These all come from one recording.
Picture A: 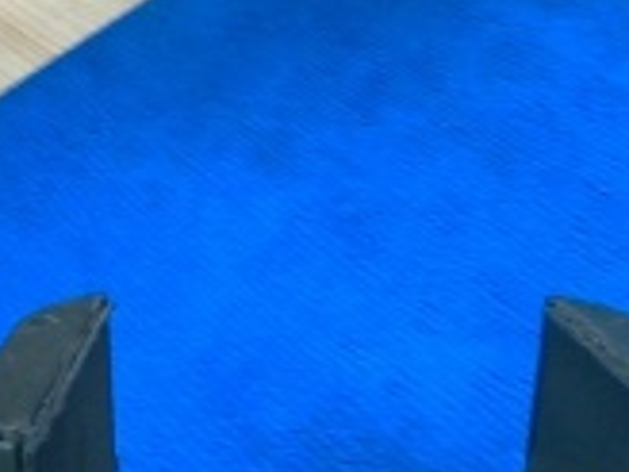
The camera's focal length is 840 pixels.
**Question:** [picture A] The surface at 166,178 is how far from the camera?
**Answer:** 17.8cm

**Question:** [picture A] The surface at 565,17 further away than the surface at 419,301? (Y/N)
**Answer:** Y

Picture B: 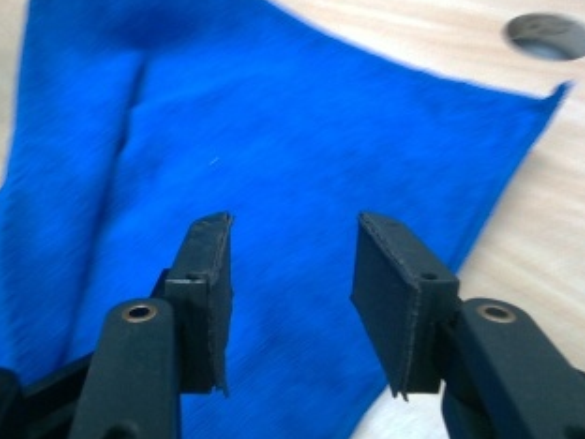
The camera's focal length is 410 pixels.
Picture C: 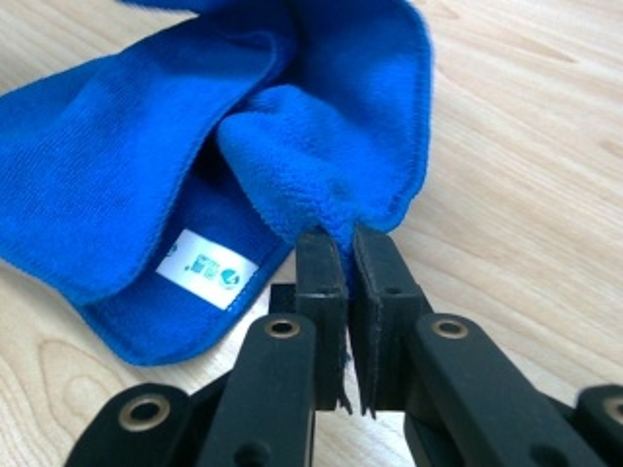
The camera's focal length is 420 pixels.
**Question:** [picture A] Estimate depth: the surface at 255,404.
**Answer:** 14.5cm

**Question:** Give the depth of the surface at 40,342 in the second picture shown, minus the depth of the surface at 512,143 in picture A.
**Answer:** -3.4cm

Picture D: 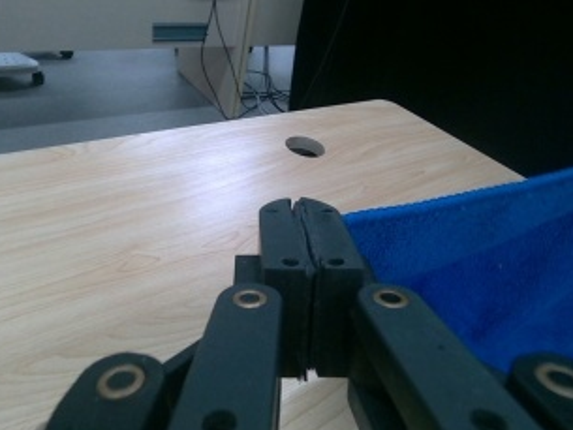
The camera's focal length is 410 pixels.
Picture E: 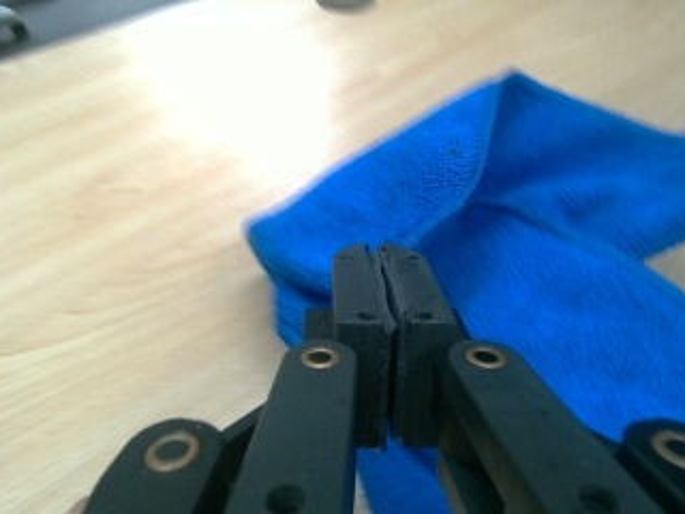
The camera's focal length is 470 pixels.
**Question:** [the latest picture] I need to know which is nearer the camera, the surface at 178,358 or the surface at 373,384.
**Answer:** the surface at 373,384

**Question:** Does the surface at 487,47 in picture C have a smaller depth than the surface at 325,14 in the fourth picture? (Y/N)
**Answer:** Y

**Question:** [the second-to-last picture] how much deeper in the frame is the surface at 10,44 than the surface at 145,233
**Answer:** 83.3cm

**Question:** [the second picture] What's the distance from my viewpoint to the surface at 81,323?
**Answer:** 15.8cm

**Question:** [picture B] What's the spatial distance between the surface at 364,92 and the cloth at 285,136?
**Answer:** 5.1cm

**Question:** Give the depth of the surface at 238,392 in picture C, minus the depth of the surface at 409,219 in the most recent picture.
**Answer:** -12.5cm

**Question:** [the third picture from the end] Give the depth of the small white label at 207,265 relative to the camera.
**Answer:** 16.5cm

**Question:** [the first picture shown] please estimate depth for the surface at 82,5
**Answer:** 22.3cm

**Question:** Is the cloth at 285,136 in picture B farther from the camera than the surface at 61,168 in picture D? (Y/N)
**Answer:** N

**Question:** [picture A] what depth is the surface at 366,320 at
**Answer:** 15.4cm

